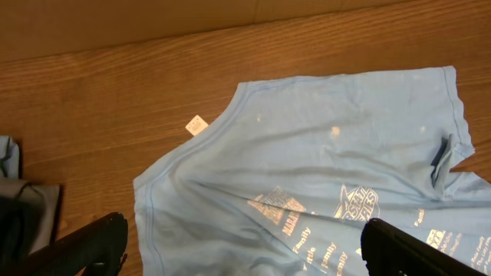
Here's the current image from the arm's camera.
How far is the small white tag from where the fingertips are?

About 11.5 inches.

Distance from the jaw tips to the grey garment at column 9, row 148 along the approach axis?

About 8.8 inches.

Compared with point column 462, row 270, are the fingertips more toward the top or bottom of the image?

Top.

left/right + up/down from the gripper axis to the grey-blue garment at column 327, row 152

4.7 inches to the right / 4.2 inches down.

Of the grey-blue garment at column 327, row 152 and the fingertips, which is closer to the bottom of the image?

The fingertips.

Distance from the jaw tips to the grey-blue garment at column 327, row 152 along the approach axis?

About 9.9 inches.

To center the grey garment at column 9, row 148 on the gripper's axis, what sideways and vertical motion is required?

12.7 inches to the left / 3.4 inches down.

